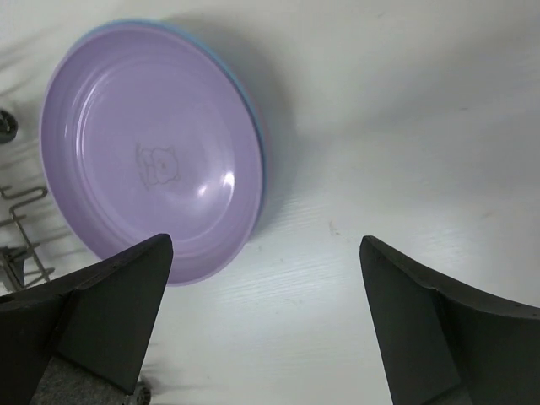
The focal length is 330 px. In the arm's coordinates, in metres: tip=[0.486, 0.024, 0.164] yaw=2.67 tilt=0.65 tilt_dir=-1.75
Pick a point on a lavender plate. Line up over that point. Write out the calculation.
Lavender plate: pixel (150, 148)
Where the gripper would land: (307, 182)
Offset right in the picture ≈ -0.121 m
Offset up in the picture ≈ 0.029 m
Picture right, in the arm's axes = (cos(yaw), sin(yaw)) = (cos(2.67), sin(2.67)) = (-0.891, 0.454)
Picture up, in the arm's axes = (-sin(yaw), cos(yaw)) = (-0.454, -0.891)
Move = offset right × picture right + offset up × picture up = -0.121 × (-0.891, 0.454) + 0.029 × (-0.454, -0.891) = (0.095, -0.081) m
Target = tip + move = (0.486, 0.024) + (0.095, -0.081) = (0.581, -0.057) m
Length of the move = √(0.095² + (-0.081)²) = 0.125 m
Lined up already (within 0.02 m)? 0.125 ≥ 0.02, so no
